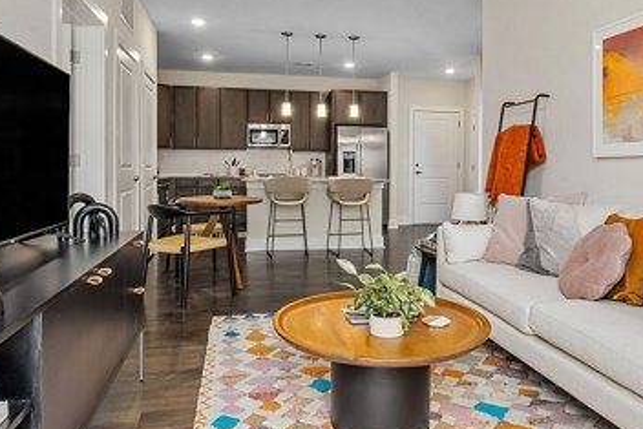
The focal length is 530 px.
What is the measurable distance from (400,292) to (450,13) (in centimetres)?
419

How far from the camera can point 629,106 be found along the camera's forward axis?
115 inches

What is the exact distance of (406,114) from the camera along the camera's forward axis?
29.0ft

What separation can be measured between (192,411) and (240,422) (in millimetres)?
246

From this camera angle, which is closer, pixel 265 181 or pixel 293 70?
pixel 265 181

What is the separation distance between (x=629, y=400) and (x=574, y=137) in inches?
82.6

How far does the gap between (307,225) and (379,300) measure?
4.64m

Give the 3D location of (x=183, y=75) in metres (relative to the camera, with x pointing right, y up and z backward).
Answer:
(-2.21, 2.25, -8.47)

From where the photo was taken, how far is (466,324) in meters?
2.26

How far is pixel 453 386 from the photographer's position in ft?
8.16

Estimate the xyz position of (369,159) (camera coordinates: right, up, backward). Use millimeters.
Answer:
(791, 897, -8438)

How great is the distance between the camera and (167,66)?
822cm

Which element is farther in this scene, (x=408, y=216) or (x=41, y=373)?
(x=408, y=216)

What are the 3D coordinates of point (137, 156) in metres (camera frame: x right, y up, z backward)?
(-1.80, 0.59, -5.26)

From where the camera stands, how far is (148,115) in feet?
19.8

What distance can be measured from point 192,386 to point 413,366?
3.99 feet

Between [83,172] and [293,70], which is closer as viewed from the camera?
[83,172]

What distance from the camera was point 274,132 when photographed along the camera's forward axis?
8.52 meters

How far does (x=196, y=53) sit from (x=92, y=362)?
20.4 ft

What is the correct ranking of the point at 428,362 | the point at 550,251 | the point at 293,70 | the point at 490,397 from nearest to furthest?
1. the point at 428,362
2. the point at 490,397
3. the point at 550,251
4. the point at 293,70

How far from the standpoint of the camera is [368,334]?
2.12 m

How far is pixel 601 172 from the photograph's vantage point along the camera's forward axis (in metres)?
3.19

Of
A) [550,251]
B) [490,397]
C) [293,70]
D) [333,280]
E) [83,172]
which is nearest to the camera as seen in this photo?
[490,397]
